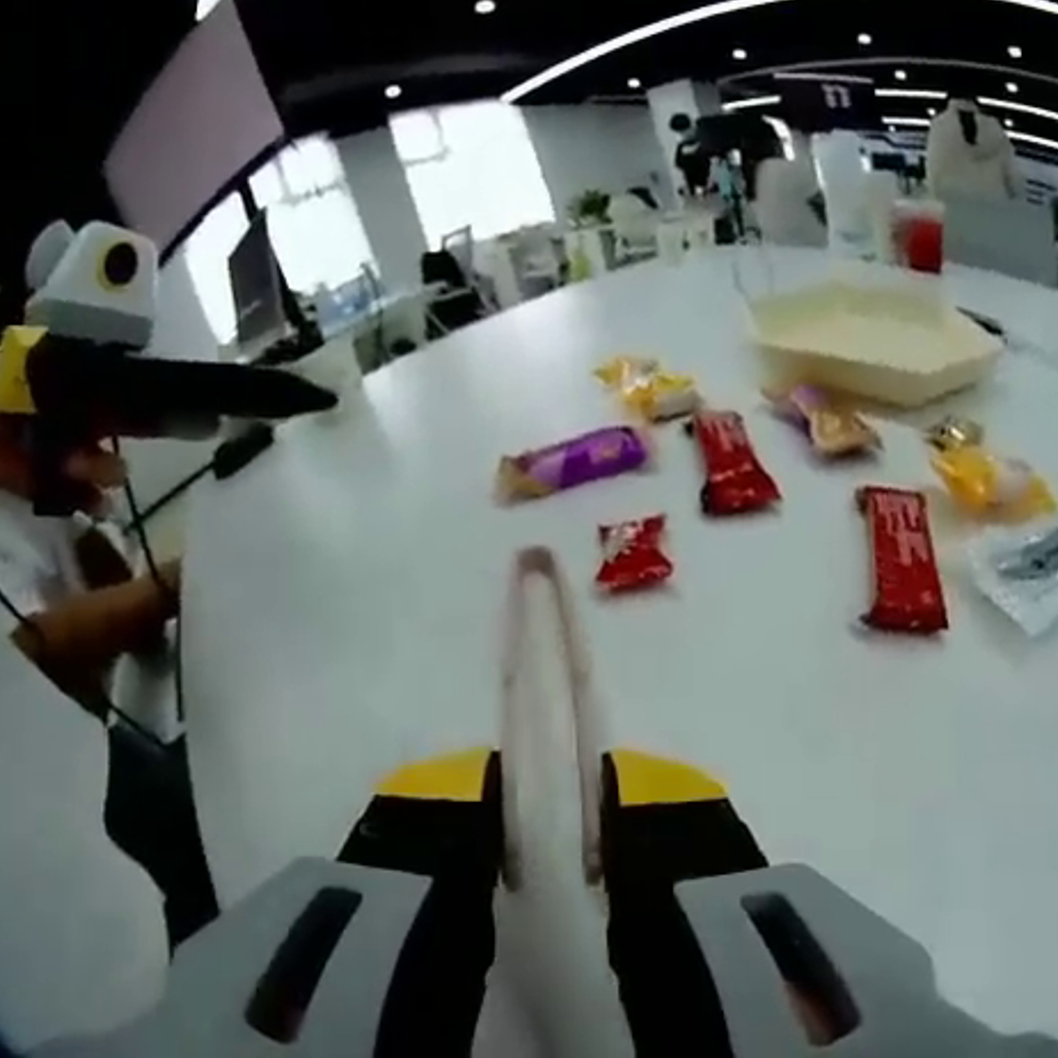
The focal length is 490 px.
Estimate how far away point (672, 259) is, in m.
0.866
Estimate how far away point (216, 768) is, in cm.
15.8
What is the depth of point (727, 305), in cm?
49.9
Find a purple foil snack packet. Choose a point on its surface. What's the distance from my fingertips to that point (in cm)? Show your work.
Where the fingertips would meet: at (595, 724), depth ≈ 12.8 cm
Purple foil snack packet: at (603, 452), depth ≈ 25.7 cm
Forward = object depth - fingertip depth = 25.7 - 12.8 = 12.9 cm
Right of the fingertips ≈ 1.5 cm
Down from the fingertips ≈ -9.5 cm
Straight-line distance = √(forward² + right² + down²) = √(12.9² + 1.5² + (-9.5)²) = 16.1 cm
